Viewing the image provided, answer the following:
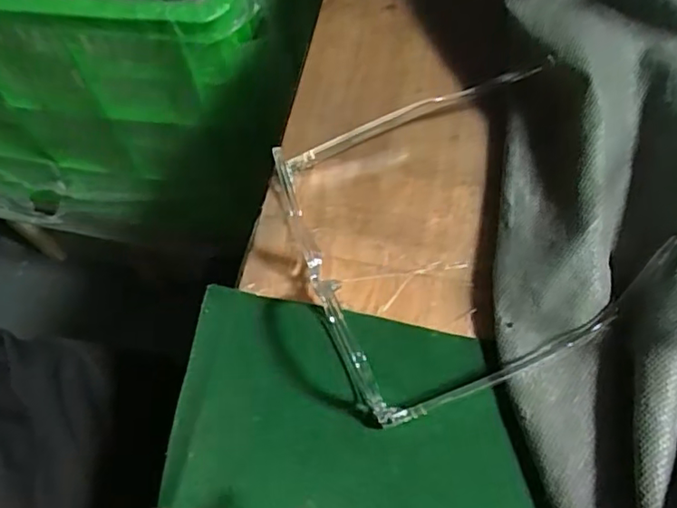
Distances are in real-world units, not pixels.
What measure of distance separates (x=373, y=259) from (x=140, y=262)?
0.808 meters

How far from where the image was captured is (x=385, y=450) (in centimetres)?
27.4

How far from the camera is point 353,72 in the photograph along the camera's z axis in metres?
0.386

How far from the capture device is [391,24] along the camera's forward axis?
0.405 m

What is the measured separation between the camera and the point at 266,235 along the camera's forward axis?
0.330 metres

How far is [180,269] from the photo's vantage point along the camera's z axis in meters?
1.030

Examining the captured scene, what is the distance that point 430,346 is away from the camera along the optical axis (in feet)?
0.979

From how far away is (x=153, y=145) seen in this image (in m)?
0.668

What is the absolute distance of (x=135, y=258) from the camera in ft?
3.427

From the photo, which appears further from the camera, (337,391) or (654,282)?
(337,391)

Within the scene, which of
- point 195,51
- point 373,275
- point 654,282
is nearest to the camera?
point 654,282

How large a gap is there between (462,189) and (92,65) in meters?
0.398

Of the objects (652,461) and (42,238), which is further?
(42,238)

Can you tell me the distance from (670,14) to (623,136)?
67 mm

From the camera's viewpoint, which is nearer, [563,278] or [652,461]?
[652,461]

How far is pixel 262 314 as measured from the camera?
0.305m

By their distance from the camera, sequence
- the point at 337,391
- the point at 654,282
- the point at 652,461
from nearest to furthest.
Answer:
the point at 652,461
the point at 654,282
the point at 337,391

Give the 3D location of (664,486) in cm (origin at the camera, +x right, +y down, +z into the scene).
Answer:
(12.0, 8.6, 22.4)

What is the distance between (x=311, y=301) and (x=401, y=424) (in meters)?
0.076

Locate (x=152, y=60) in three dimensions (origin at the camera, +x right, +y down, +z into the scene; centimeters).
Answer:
(-16.9, -17.6, 55.2)

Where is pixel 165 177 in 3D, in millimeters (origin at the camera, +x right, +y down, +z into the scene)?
(-206, -91, 721)

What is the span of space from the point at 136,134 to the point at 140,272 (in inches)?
17.69

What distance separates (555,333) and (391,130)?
15.0 centimetres
